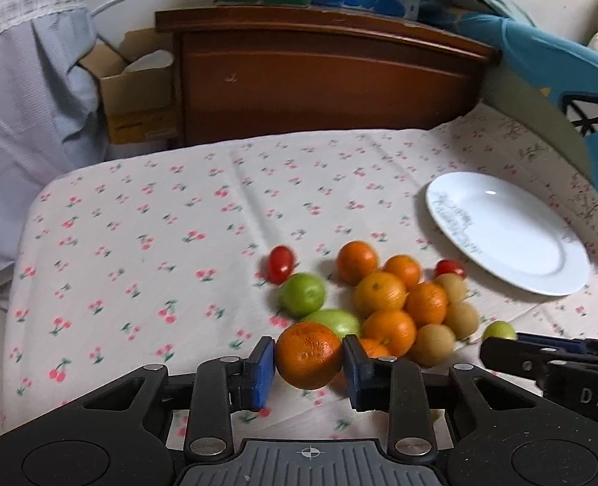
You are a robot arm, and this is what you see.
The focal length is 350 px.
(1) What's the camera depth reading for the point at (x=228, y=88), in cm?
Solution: 41.5 centimetres
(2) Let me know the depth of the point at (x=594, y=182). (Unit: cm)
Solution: 29.7 centimetres
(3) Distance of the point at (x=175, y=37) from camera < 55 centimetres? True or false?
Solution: true
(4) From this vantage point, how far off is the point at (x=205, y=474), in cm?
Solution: 5.1 centimetres
